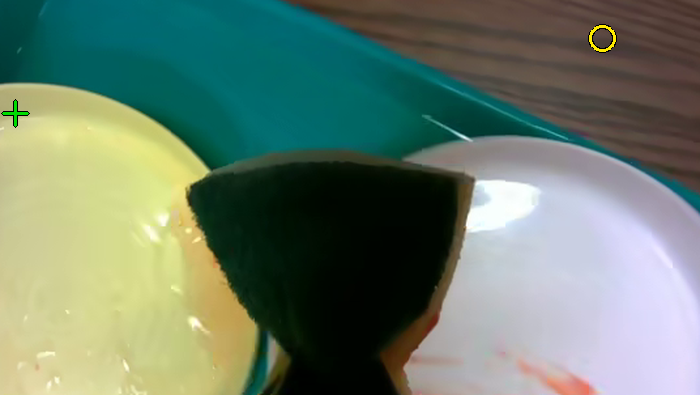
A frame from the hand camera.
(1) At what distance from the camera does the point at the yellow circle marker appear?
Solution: 18 centimeters
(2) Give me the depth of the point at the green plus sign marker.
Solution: 18 centimeters
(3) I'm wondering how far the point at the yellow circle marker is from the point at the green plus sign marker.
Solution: 26 centimeters
